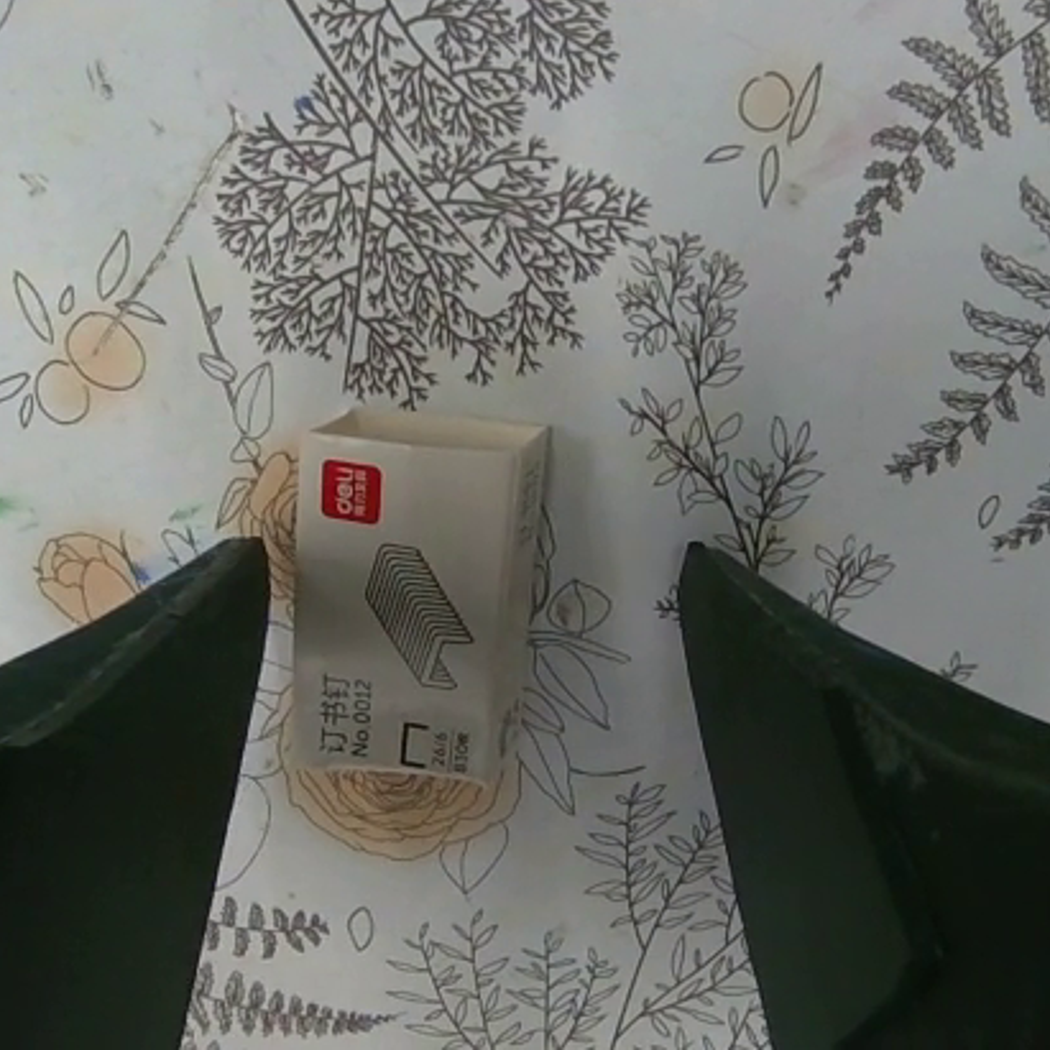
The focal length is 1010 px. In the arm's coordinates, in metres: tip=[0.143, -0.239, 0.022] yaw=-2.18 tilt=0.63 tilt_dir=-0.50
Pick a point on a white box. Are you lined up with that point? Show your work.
White box: at (420, 507)
Where the gripper would land if it went straight down: (474, 567)
Error right in the picture ≈ -0.006 m
Error up in the picture ≈ 0.013 m
Picture right, in the arm's axes = (cos(yaw), sin(yaw)) = (cos(-2.18), sin(-2.18)) = (-0.572, -0.820)
Picture up, in the arm's axes = (-sin(yaw), cos(yaw)) = (0.820, -0.572)
Move = error right × picture right + error up × picture up = -0.006 × (-0.572, -0.820) + 0.013 × (0.820, -0.572) = (0.014, -0.003) m
Target = tip + move = (0.143, -0.239) + (0.014, -0.003) = (0.157, -0.242) m
Distance to move = √(0.014² + (-0.003)²) = 0.014 m
Lined up (within 0.02 m)? 0.014 < 0.02, so yes
